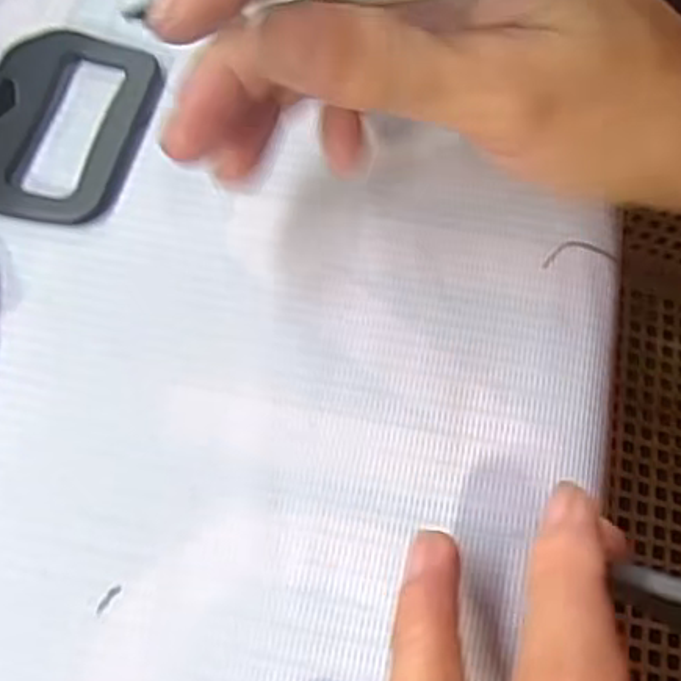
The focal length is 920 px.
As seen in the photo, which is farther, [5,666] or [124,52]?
[124,52]

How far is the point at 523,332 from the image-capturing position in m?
0.230

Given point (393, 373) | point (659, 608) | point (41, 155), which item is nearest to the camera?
point (393, 373)

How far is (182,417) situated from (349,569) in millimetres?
54

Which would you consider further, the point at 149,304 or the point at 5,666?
the point at 149,304

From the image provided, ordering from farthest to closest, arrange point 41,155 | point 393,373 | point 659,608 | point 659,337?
point 659,337 → point 659,608 → point 41,155 → point 393,373

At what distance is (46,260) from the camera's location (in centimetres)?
24.3

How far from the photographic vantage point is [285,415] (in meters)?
0.223

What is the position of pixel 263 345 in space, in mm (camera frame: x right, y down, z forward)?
(-19, 1, 231)

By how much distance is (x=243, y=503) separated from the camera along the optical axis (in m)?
0.215

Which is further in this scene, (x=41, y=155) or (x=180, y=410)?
(x=41, y=155)

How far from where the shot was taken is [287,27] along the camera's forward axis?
0.173 meters

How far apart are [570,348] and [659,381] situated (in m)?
0.165

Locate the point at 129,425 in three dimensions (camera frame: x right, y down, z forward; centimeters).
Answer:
(-5.0, 2.0, 22.4)

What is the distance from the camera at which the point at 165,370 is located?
23.0cm

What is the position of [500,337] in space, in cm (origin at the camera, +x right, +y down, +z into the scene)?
(4.1, -0.1, 22.9)

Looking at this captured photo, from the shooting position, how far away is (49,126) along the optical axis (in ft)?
0.851

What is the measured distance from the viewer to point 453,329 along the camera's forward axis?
0.756 feet

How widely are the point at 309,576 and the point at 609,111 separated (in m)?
0.120

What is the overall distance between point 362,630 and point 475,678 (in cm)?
2.6

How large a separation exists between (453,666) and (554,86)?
115mm

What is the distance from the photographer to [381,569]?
0.679 ft

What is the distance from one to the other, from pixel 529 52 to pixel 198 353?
10.8cm
